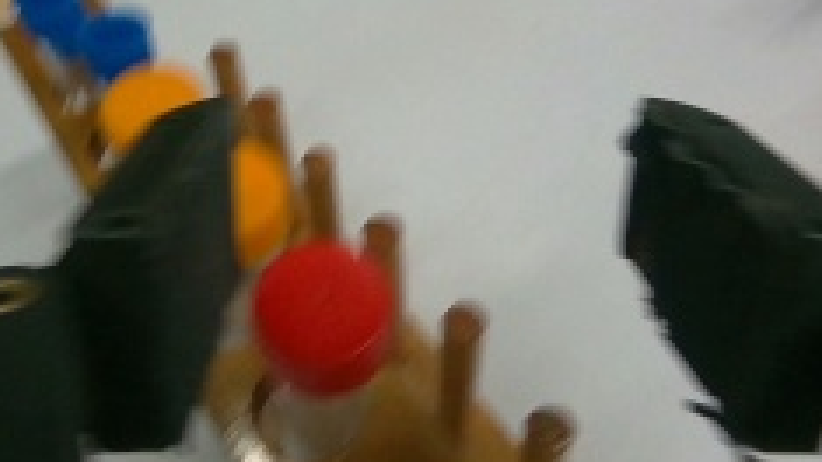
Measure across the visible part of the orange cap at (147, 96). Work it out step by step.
True span ~ 2.0 cm
Edge pixels: (103, 129), (184, 69)
Apparent span = sqrt((184 - 103)**2 + (129 - 69)**2) = 101 px
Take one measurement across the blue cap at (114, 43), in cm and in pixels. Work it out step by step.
True span ~ 1.6 cm
Edge pixels: (84, 59), (150, 26)
Apparent span = sqrt((150 - 84)**2 + (59 - 26)**2) = 74 px
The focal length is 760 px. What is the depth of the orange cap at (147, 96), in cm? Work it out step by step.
Distance = focal length * true span / apparent span = 760 * 2.0 / 101 = 15.0 cm
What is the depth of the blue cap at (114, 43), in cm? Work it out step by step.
Distance = focal length * true span / apparent span = 760 * 1.6 / 74 = 16.4 cm
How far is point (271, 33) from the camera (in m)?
0.36
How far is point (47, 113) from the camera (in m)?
0.21
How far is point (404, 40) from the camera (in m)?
0.35
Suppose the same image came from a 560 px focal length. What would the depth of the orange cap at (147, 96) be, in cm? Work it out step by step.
Distance = focal length * true span / apparent span = 560 * 2.0 / 101 = 11.1 cm
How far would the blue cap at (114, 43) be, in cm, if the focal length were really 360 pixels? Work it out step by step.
Distance = focal length * true span / apparent span = 360 * 1.6 / 74 = 7.8 cm
